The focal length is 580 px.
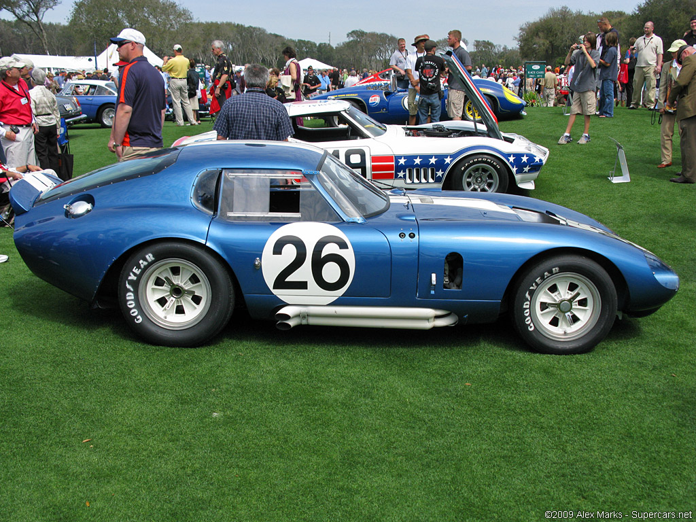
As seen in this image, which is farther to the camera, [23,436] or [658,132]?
[658,132]

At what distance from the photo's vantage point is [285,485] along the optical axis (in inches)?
102

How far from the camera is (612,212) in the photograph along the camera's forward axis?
7070 mm

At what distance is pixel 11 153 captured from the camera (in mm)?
7281

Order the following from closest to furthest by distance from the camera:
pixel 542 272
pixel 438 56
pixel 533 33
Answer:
pixel 542 272, pixel 438 56, pixel 533 33

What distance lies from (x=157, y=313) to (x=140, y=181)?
0.92 metres

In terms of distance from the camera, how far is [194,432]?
2.96 m

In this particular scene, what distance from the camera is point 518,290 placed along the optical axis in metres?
3.77

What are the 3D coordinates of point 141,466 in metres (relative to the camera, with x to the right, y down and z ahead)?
(-0.96, 0.95, 2.70)

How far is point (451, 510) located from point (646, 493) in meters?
0.88

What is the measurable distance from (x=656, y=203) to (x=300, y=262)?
18.3 ft

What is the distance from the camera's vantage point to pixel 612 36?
1105 centimetres

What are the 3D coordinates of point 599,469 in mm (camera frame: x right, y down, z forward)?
(1170, 971, 2715)

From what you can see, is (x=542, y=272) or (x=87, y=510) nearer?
(x=87, y=510)

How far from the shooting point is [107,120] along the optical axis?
651 inches

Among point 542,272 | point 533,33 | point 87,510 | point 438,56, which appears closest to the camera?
point 87,510

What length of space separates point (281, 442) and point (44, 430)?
121 cm

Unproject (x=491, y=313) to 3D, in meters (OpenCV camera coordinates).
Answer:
(0.95, 0.35, 3.84)

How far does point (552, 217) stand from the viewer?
13.8ft

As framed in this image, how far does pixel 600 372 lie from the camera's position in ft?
11.9

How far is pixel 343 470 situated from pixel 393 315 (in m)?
1.29

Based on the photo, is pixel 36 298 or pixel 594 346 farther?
pixel 36 298

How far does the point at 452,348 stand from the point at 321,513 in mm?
1788
